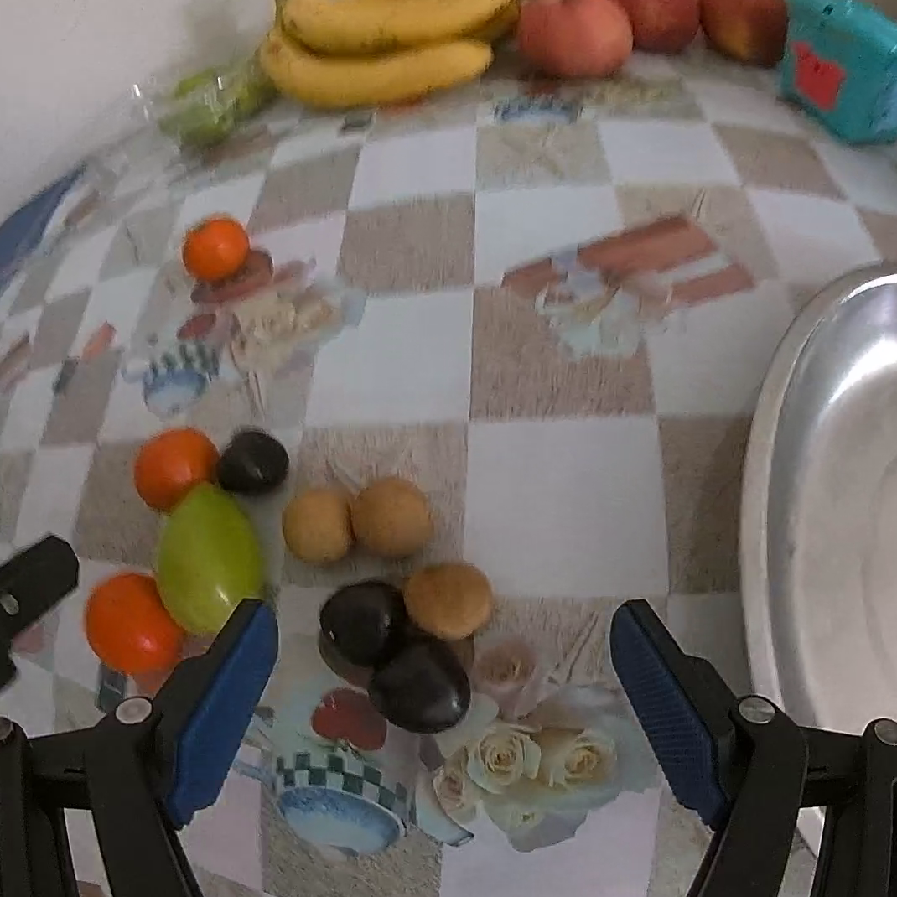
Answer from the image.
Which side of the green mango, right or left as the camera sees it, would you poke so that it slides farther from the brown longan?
Right
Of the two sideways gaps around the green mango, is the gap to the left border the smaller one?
Yes
